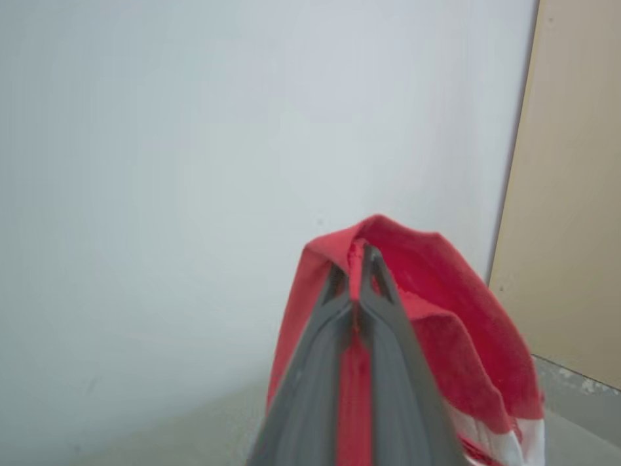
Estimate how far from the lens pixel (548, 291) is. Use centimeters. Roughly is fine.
around 93 centimeters
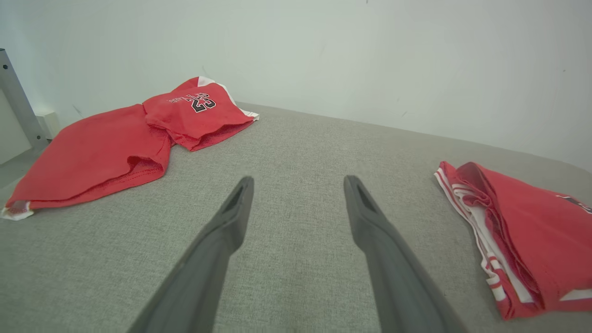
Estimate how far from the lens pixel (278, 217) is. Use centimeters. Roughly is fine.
around 23 centimeters
